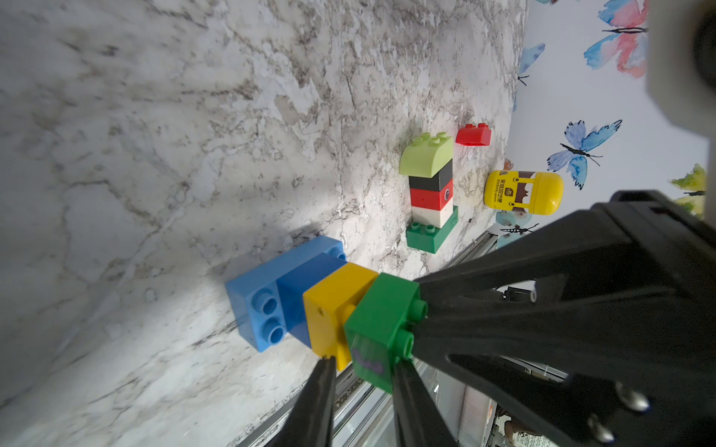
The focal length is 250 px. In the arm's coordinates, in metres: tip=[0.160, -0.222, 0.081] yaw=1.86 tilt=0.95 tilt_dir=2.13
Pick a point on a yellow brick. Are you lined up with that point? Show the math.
Yellow brick: pixel (332, 298)
Where the gripper would land, going straight down: (332, 352)
Error right in the image ≈ 0.002 m
Error up in the image ≈ 0.021 m
Image right, in the arm's axes = (cos(yaw), sin(yaw)) = (cos(1.86), sin(1.86)) = (-0.285, 0.958)
Image up, in the arm's axes = (-sin(yaw), cos(yaw)) = (-0.958, -0.285)
Move = error right * image right + error up * image up = 0.002 * (-0.285, 0.958) + 0.021 * (-0.958, -0.285) = (-0.021, -0.004) m
Target = tip + move = (0.160, -0.222) + (-0.021, -0.004) = (0.139, -0.226) m
Length of the move = sqrt((-0.021)^2 + (-0.004)^2) = 0.021 m
Lined up (within 0.02 m)? 0.021 >= 0.02, so no
